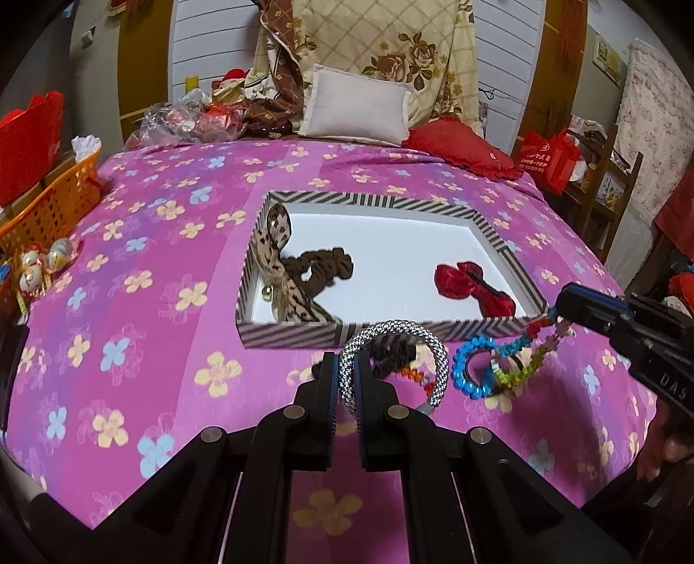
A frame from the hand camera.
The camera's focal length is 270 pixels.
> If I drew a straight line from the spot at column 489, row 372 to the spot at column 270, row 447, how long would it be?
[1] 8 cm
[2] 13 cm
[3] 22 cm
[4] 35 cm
3
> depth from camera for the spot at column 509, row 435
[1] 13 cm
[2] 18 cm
2
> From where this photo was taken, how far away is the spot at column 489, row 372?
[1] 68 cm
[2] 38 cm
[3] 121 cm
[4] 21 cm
4
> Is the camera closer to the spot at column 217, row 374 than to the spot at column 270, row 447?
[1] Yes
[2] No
2
